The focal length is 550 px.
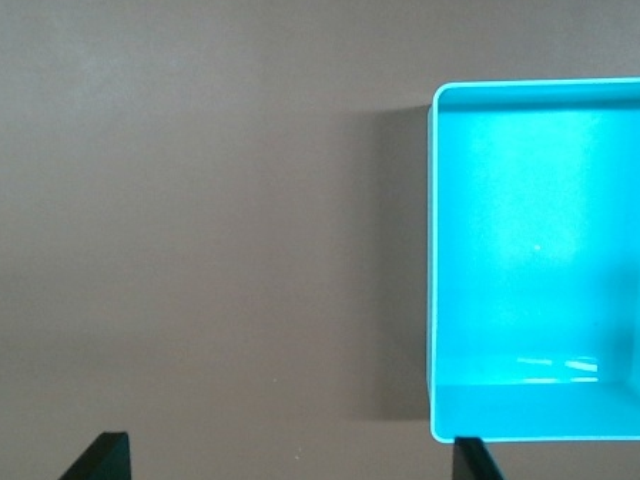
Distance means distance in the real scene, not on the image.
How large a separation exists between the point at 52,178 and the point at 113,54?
0.143 m

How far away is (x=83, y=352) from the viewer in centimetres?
61.1

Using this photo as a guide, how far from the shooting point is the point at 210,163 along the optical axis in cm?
56.5

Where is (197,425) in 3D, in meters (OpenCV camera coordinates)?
(-0.138, 0.209, 0.619)

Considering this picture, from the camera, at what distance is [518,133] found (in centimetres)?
54.2

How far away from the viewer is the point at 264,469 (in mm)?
625

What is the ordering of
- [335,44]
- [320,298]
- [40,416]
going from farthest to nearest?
1. [40,416]
2. [320,298]
3. [335,44]

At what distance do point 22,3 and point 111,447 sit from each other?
1.814 ft

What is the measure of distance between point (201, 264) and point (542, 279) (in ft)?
1.169

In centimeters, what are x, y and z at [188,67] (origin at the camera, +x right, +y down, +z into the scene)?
(-12.9, -17.0, 54.9)

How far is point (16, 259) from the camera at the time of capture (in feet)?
1.952

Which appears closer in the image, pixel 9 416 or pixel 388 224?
pixel 388 224

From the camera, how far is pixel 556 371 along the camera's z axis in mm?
582

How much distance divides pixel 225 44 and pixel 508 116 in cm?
28.5

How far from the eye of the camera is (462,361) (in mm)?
588

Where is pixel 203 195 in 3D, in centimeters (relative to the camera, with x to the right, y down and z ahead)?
(-12.0, -4.5, 57.2)

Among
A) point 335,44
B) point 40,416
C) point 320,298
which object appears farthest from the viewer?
point 40,416

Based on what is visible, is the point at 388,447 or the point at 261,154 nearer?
the point at 261,154

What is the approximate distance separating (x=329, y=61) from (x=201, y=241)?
0.224 m

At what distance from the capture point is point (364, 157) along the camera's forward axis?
0.555 metres

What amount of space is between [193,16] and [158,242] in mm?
229

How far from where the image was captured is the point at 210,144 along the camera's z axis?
56.2cm

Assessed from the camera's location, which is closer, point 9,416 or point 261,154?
point 261,154
